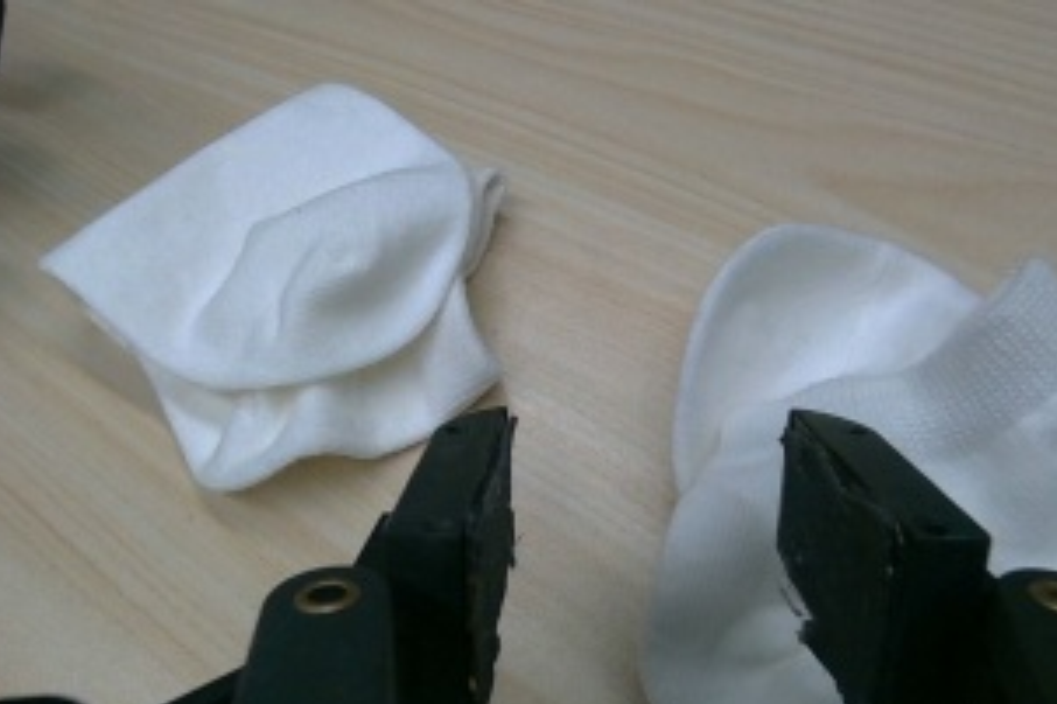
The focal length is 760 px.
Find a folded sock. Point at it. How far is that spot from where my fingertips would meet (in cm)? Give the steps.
Where the fingertips would meet: at (639, 464), depth ≈ 11.2 cm
Folded sock: at (295, 278), depth ≈ 14.6 cm
Ahead = object depth − fingertip depth = 14.6 − 11.2 = 3.4 cm
Right of the fingertips ≈ -6.3 cm
Down from the fingertips ≈ -3.4 cm
Distance = √(ahead² + right² + down²) = √(3.4² + (-6.3)² + (-3.4)²) = 7.9 cm
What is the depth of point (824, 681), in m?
0.115
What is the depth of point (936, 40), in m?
0.211
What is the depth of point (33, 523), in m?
0.149
